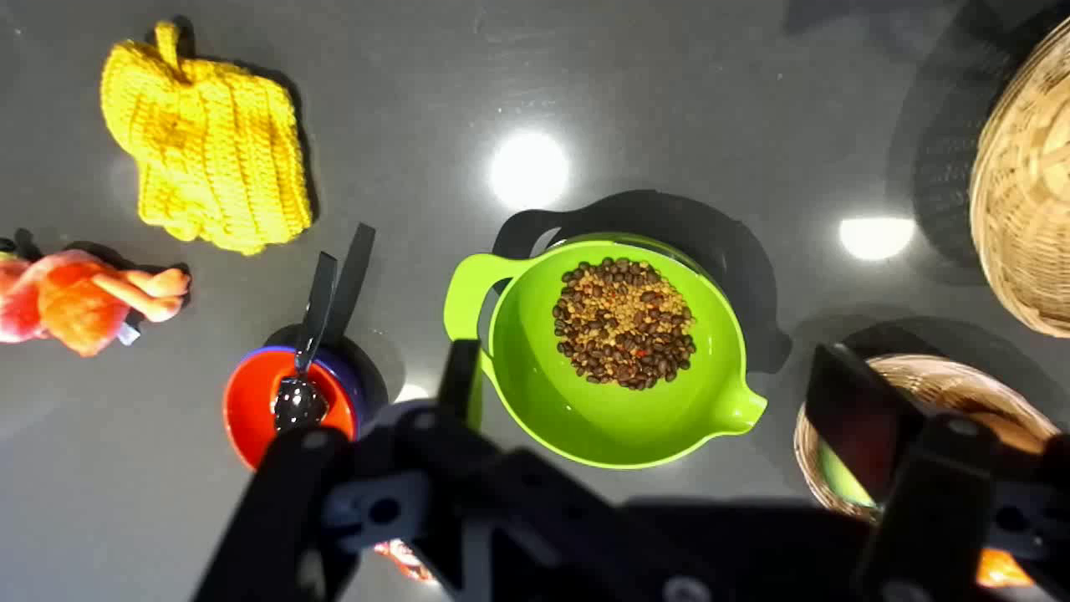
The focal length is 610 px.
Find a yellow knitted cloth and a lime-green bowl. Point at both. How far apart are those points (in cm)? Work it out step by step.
Yellow knitted cloth: pixel (202, 119), depth ≈ 50.0 cm
Lime-green bowl: pixel (614, 427), depth ≈ 51.9 cm
Offset across the image ≈ 42.4 cm
Depth offset = 51.9 - 50.0 = 1.9 cm
Distance = √(offset across the image² + depth offset²) = √(42.4² + 1.9²) = 42.4 cm
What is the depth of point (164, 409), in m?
0.676
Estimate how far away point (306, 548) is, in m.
0.084
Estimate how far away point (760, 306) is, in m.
0.500
